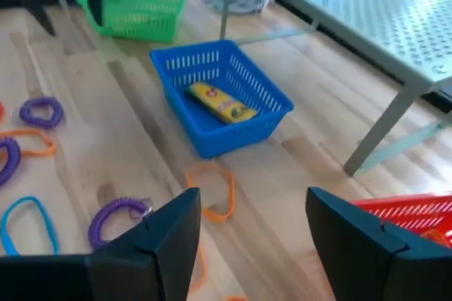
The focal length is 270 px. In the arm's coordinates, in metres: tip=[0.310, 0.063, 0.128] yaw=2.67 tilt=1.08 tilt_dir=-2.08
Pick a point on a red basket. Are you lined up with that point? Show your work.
Red basket: at (451, 217)
Spot straight below the gripper: (233, 290)
Offset right in the picture: about 0.210 m
Offset up in the picture: about 0.064 m
Picture right, in the arm's axes = (cos(yaw), sin(yaw)) = (cos(2.67), sin(2.67)) = (-0.891, 0.454)
Picture up, in the arm's axes = (-sin(yaw), cos(yaw)) = (-0.454, -0.891)
Move = offset right * picture right + offset up * picture up = 0.210 * (-0.891, 0.454) + 0.064 * (-0.454, -0.891) = (-0.216, 0.038) m
New position = tip + move = (0.310, 0.063) + (-0.216, 0.038) = (0.094, 0.101) m
Length of the move = sqrt((-0.216)^2 + 0.038^2) = 0.219 m
Lined up (within 0.02 m)? 0.219 >= 0.02, so no
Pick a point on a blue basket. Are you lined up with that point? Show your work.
Blue basket: at (213, 63)
Spot straight below the gripper: (233, 290)
Offset right in the picture: about -0.033 m
Offset up in the picture: about 0.280 m
Picture right, in the arm's axes = (cos(yaw), sin(yaw)) = (cos(2.67), sin(2.67)) = (-0.891, 0.454)
Picture up, in the arm's axes = (-sin(yaw), cos(yaw)) = (-0.454, -0.891)
Move = offset right * picture right + offset up * picture up = -0.033 * (-0.891, 0.454) + 0.280 * (-0.454, -0.891) = (-0.098, -0.264) m
New position = tip + move = (0.310, 0.063) + (-0.098, -0.264) = (0.212, -0.201) m
Length of the move = sqrt((-0.098)^2 + (-0.264)^2) = 0.282 m
Lined up (within 0.02 m)? 0.282 >= 0.02, so no
